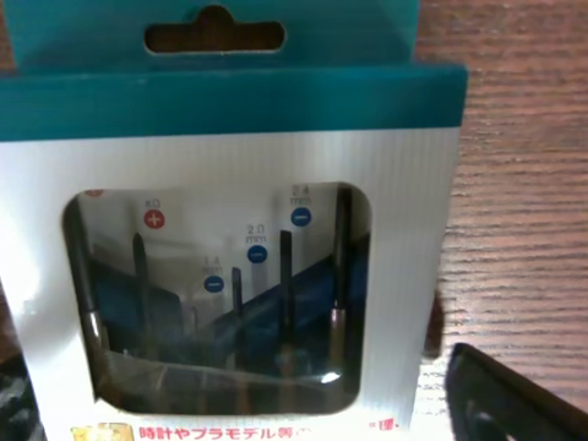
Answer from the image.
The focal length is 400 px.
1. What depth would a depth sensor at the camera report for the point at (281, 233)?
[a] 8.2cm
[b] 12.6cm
a
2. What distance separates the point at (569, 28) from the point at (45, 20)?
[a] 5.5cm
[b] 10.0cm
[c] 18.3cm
b
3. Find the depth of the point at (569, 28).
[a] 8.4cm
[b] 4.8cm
a
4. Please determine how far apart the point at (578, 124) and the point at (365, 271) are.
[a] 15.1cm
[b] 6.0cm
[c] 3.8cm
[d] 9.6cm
b
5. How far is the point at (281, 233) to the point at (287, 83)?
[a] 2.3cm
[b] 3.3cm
b
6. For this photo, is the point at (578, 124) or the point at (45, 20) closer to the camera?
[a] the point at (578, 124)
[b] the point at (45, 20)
b
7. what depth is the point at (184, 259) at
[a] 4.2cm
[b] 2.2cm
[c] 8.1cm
c
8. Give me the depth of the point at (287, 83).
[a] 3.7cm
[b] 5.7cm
b
